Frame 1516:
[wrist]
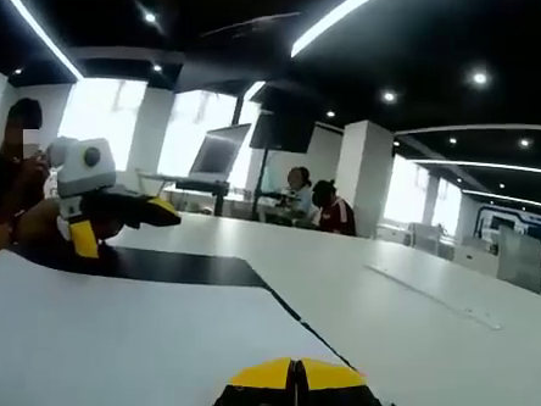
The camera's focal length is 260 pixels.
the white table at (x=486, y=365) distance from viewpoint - 0.129 metres
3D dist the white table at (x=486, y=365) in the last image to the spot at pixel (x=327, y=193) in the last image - 2.274 metres
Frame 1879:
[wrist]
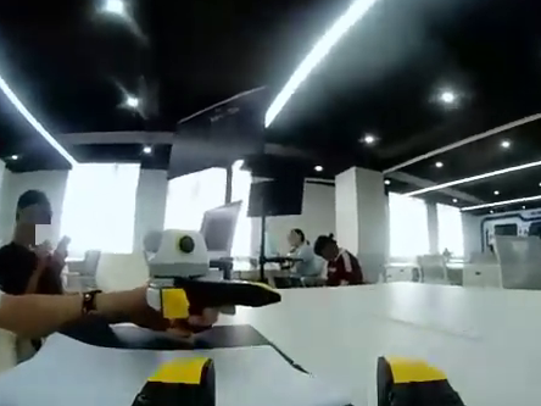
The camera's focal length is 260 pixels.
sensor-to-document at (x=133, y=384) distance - 0.160 metres
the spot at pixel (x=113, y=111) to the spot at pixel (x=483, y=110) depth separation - 0.615 metres
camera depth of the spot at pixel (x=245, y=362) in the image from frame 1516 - 0.131 metres
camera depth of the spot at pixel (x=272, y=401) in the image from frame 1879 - 0.160 metres
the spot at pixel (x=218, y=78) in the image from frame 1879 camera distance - 2.747 metres
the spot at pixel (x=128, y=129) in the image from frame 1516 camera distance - 4.023 metres
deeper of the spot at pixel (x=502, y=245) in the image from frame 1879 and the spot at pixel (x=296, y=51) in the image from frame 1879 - the spot at pixel (x=296, y=51) in the image from frame 1879
